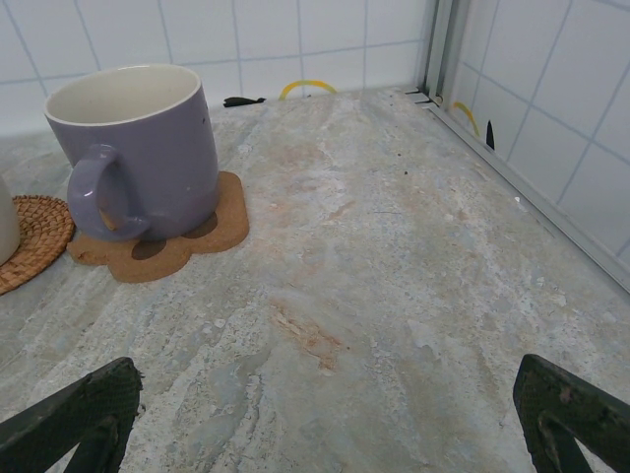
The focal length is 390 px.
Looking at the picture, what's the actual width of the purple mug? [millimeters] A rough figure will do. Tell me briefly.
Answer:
Around 81 millimetres across.
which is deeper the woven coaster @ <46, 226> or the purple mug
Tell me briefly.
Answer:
Probably the woven coaster.
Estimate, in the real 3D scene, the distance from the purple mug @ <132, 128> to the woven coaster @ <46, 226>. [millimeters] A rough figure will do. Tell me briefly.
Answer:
132 millimetres
